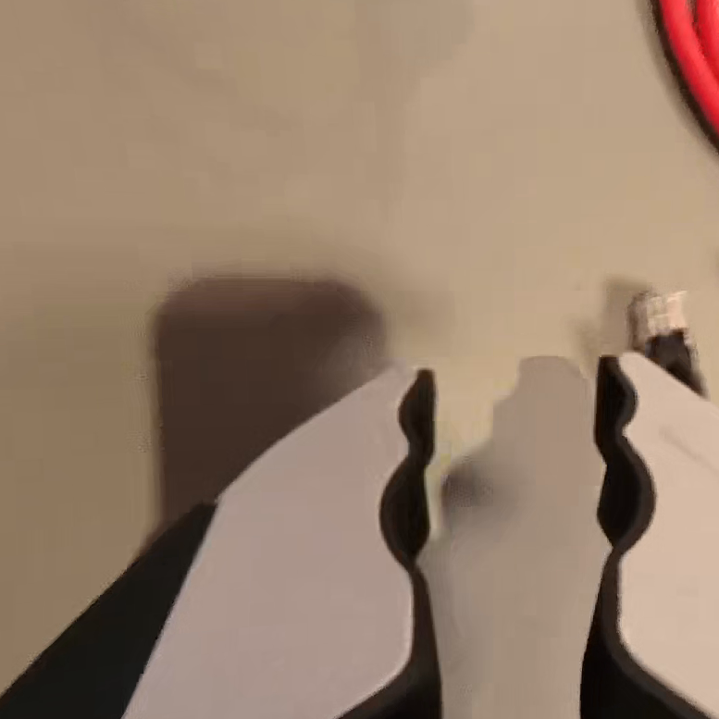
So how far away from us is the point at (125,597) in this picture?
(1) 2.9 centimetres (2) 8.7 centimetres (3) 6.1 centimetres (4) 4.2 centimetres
2
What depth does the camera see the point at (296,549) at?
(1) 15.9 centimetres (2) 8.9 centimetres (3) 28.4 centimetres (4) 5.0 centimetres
2
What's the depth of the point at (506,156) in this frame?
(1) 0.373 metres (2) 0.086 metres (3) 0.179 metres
3
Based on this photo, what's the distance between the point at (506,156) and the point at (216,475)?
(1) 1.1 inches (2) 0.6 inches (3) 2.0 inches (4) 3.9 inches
4
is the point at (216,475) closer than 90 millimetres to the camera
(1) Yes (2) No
2
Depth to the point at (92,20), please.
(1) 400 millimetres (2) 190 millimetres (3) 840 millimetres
2
